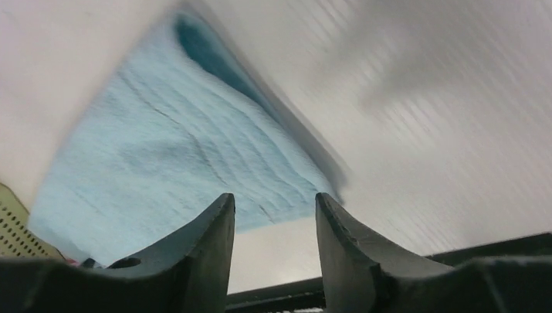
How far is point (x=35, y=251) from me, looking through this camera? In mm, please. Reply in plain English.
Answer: Roughly 620 mm.
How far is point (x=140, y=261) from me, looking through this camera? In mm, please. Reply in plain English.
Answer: Roughly 74 mm.
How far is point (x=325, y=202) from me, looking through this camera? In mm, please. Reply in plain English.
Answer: Roughly 127 mm.
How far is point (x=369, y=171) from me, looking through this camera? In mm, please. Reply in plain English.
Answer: Roughly 183 mm.
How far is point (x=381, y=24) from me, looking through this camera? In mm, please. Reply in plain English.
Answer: Roughly 130 mm.
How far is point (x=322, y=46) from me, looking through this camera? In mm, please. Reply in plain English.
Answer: Roughly 148 mm.
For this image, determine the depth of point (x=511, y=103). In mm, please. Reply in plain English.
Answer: I'd estimate 129 mm.
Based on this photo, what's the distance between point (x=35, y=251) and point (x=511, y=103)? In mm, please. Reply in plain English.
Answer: Approximately 758 mm.
